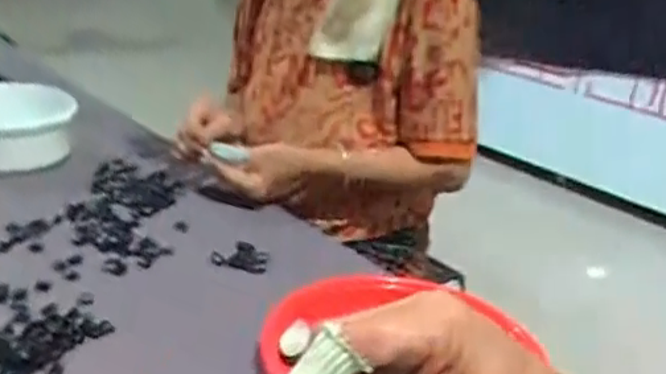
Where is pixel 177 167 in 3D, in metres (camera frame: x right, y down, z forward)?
(-0.194, -0.025, 0.916)

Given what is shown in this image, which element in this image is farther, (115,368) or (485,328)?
(115,368)

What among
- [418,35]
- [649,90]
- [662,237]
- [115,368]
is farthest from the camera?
[662,237]

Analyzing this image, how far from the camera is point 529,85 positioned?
2.175 metres

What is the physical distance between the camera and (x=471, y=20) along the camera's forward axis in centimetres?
88.7

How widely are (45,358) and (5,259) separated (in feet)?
0.610

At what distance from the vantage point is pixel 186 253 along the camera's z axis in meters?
0.780

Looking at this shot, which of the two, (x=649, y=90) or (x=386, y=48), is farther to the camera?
(x=649, y=90)

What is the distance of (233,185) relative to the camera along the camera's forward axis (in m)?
0.906

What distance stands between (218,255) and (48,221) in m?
0.198

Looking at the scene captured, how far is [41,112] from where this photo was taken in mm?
984

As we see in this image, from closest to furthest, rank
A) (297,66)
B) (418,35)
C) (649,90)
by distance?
(418,35)
(297,66)
(649,90)

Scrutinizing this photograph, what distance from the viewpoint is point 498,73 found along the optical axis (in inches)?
80.50

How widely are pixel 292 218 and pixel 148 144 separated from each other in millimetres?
326

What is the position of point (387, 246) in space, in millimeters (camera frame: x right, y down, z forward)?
(73, 80, 995)

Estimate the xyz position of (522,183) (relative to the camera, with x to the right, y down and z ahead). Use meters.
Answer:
(0.526, -0.011, 2.093)

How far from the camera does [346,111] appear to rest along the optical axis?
3.017ft

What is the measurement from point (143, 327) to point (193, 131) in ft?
0.964

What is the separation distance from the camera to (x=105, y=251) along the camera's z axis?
2.496 feet

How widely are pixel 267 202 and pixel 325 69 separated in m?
0.195

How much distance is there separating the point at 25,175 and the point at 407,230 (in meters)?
0.516

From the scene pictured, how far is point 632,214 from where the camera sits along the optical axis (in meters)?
2.365

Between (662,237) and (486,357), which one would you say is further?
(662,237)
